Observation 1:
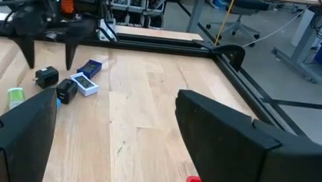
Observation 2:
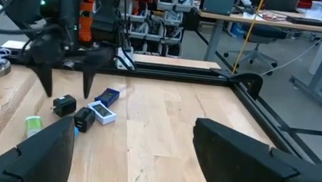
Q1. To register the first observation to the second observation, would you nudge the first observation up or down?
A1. down

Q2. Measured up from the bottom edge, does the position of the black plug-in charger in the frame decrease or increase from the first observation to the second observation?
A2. decrease

